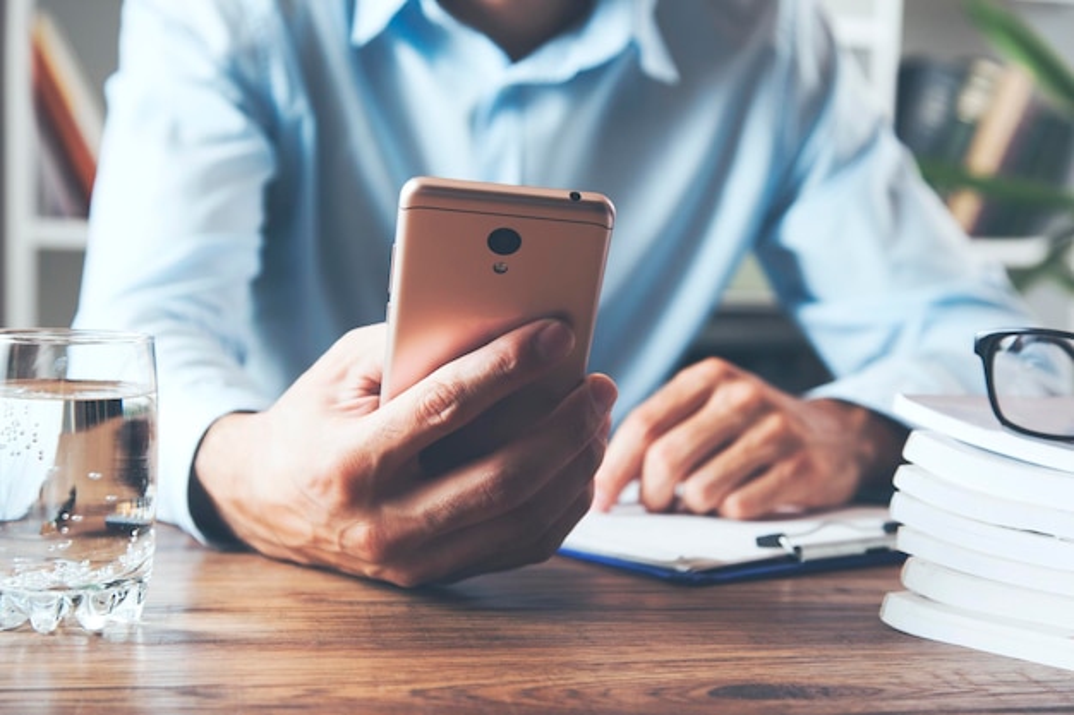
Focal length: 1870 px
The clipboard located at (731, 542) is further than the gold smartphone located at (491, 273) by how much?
13.0 centimeters.
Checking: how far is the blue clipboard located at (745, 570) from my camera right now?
79.3 centimeters.
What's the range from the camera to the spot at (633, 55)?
119.2 centimeters.
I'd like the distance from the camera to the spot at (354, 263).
118.3 centimeters.
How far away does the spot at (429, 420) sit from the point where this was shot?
70.4 centimeters.
